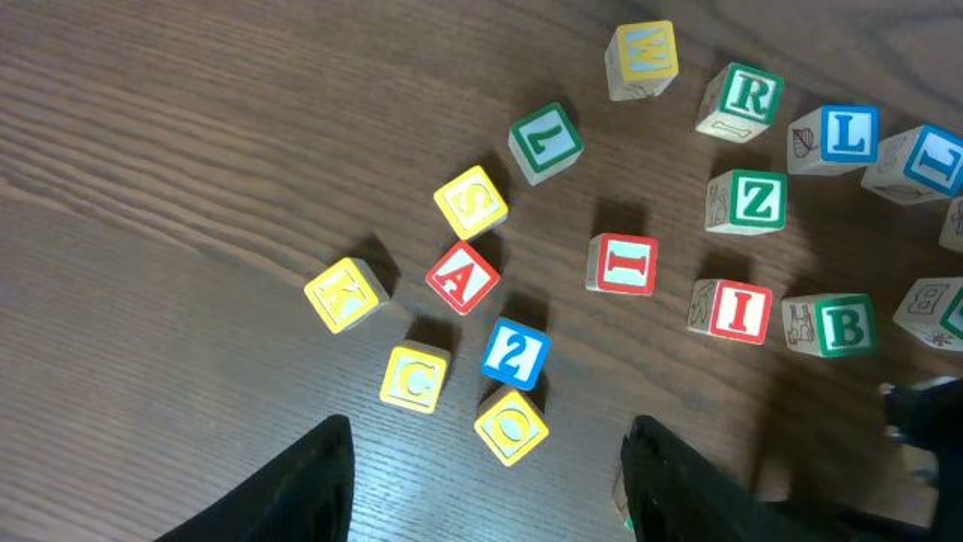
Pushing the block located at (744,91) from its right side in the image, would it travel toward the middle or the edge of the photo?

the middle

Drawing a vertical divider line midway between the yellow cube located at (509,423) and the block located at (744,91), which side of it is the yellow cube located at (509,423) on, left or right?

left

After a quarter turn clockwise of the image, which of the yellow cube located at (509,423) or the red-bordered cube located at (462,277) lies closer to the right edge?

the red-bordered cube

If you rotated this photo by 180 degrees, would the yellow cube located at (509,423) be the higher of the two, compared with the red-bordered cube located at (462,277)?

yes

